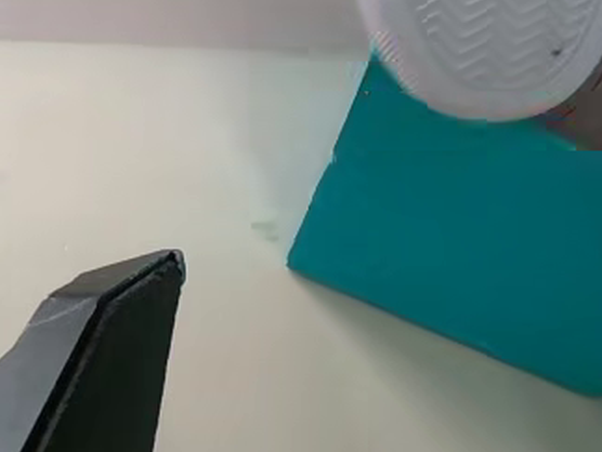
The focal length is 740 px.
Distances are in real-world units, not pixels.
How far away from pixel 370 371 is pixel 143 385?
0.12 meters

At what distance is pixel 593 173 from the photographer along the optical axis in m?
0.17

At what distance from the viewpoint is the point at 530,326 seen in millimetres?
200

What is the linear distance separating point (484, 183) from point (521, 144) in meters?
0.01

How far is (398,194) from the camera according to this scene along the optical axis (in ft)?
0.60

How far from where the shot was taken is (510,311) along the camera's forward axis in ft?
0.65

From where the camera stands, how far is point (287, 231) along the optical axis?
0.737 ft

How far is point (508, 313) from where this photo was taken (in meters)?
0.20

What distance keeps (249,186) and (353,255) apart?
5.0 cm

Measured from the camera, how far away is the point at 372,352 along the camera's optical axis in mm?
202

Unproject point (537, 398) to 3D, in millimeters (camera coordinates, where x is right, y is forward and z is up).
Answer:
(69, 207, -51)

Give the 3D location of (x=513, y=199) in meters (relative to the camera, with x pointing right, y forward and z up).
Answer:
(0.052, 0.175, 0.006)

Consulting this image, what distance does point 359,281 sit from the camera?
206 millimetres

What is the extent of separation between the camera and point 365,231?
194 mm

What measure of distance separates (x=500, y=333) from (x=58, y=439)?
0.523 feet

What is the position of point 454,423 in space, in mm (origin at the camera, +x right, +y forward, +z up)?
(41, 193, -53)
